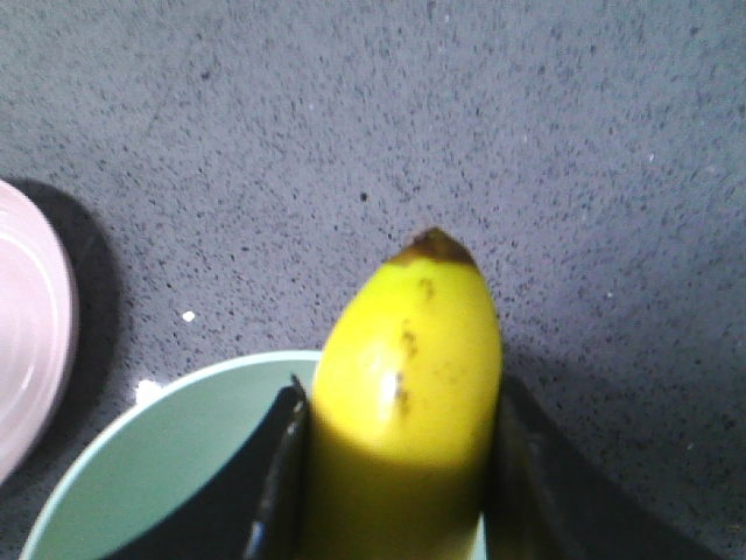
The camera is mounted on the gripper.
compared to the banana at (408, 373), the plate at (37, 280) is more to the left in this shot.
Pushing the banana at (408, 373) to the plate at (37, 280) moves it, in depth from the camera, farther
